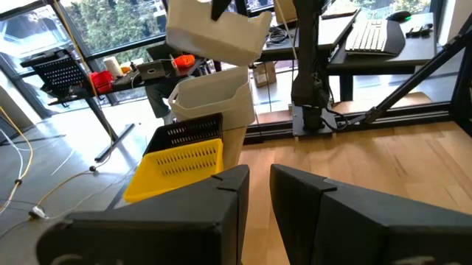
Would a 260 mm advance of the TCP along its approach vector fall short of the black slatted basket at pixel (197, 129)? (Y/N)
Y.
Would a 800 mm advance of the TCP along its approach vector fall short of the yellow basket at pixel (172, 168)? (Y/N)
N.
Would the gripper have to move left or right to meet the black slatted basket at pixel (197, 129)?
Left.
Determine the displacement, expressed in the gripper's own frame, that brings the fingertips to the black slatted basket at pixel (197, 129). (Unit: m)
0.099 m left, 0.111 m down, 0.387 m forward.
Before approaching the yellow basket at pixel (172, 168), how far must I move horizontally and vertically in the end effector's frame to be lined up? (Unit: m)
0.137 m left, 0.163 m down.
